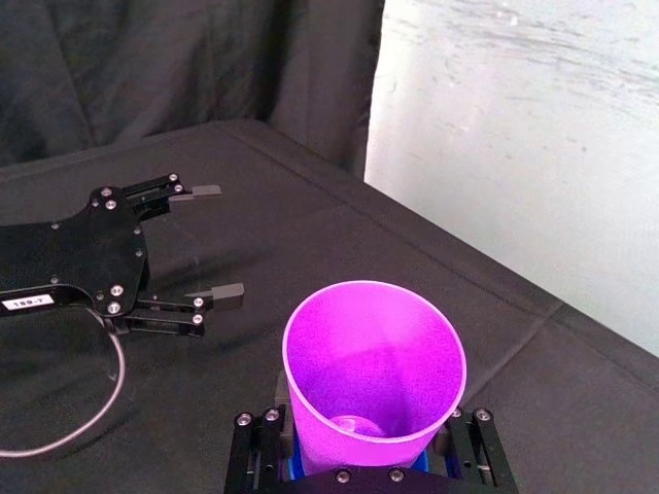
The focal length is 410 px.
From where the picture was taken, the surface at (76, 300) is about 22.5 cm away.
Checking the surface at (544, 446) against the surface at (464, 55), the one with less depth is the surface at (544, 446).
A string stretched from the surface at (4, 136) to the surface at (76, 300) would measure 47.8 cm.
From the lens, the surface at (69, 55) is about 53.2 cm away.
